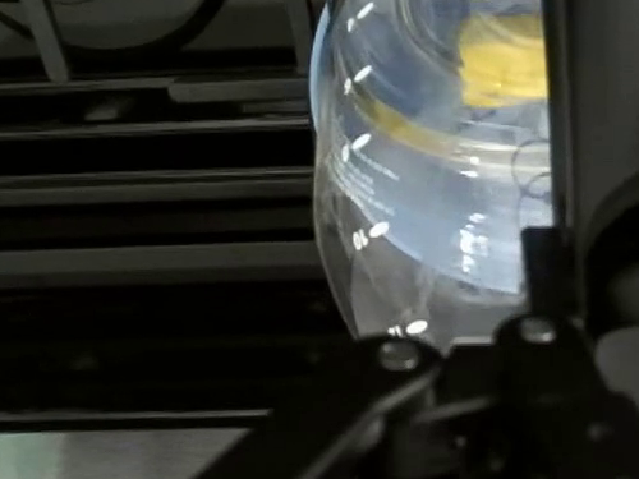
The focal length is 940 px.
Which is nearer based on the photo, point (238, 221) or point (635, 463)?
point (635, 463)

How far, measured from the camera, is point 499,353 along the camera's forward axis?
0.123m

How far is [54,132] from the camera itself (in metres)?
0.457

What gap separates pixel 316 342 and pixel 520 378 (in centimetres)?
33.5

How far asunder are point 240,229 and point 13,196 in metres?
0.101

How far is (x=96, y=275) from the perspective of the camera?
1.539 ft

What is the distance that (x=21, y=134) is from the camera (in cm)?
46.1

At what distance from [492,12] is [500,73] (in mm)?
17

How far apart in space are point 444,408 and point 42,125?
37.4 centimetres

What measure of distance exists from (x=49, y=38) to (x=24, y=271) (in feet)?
0.429

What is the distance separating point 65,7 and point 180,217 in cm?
10.6

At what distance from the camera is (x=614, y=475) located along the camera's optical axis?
8.8 cm

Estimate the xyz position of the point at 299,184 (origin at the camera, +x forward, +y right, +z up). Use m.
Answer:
(0.436, -0.008, 0.025)

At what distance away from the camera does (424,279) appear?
254mm

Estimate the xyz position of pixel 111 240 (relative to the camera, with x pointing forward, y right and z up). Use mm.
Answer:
(463, -95, 0)

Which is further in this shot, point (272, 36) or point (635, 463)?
point (272, 36)

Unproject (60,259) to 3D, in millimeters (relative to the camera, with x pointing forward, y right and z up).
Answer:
(467, -118, -9)

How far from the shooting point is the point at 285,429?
0.109 m

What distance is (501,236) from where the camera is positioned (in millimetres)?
242

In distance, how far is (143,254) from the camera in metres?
0.456
